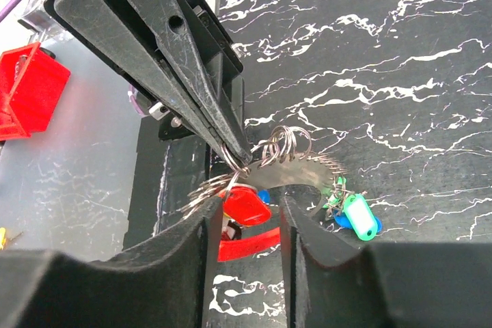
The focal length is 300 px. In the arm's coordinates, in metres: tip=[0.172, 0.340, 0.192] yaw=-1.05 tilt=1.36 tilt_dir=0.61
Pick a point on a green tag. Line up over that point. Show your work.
Green tag: pixel (360, 215)
Where the gripper would land: (319, 259)
Offset right in the picture ≈ 0.047 m
Offset up in the picture ≈ 0.024 m
Picture right, in the arm's axes = (cos(yaw), sin(yaw)) = (cos(-1.05), sin(-1.05)) = (0.498, -0.867)
Picture up, in the arm's axes = (-sin(yaw), cos(yaw)) = (0.867, 0.498)
Move = offset right · picture right + offset up · picture up = 0.047 · (0.498, -0.867) + 0.024 · (0.867, 0.498) = (0.044, -0.029) m
New position = tip + move = (0.172, 0.340) + (0.044, -0.029) = (0.216, 0.311) m
Length of the move = √(0.044² + (-0.029)²) = 0.053 m
Already lined up (within 0.02 m)? 0.053 ≥ 0.02, so no
